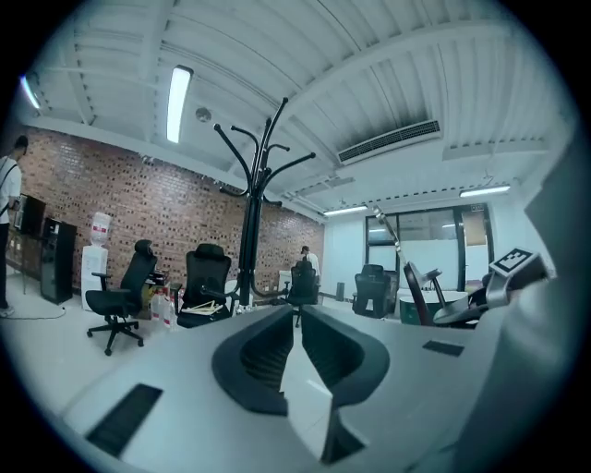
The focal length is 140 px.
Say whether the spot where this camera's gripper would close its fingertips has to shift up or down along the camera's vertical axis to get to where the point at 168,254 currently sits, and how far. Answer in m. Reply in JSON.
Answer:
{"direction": "down", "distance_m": 0.450}

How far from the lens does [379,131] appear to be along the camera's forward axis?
233.8 centimetres

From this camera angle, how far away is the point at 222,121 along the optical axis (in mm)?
2451

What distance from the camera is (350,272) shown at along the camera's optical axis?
6190 mm

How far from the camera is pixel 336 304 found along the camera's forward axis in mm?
5442

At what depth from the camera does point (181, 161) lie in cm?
303.0

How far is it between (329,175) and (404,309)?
14.556 feet

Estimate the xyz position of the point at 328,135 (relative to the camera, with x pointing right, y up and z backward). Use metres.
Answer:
(0.746, 2.255, -2.750)

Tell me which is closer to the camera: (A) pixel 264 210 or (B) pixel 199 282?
(B) pixel 199 282

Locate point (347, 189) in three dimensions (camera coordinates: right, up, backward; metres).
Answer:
(1.920, 1.650, -4.844)

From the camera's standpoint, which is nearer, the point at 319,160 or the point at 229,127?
the point at 229,127

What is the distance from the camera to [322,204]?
637.8cm

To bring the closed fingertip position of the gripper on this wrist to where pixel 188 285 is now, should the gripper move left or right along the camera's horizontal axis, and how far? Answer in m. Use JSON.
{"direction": "left", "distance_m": 1.798}

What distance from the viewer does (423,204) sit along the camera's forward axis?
14.539 ft

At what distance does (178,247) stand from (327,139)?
179.24 inches

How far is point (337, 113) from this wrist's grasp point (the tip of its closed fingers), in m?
3.270

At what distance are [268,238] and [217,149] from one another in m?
3.331

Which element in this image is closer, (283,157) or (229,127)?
(229,127)

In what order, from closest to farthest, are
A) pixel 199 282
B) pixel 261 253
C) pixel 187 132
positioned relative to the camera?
1. pixel 199 282
2. pixel 187 132
3. pixel 261 253

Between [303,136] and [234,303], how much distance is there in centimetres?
371.8

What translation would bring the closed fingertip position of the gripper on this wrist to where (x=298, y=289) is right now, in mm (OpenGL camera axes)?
(100, -1677, -4130)

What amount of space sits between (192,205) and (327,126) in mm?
3872

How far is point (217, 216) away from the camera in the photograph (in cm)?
377.4

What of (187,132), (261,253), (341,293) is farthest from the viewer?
(341,293)

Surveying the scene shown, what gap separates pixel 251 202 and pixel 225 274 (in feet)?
7.132

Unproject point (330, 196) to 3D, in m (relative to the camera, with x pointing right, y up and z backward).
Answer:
(1.418, 1.569, -5.516)

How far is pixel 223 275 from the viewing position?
2.307 meters
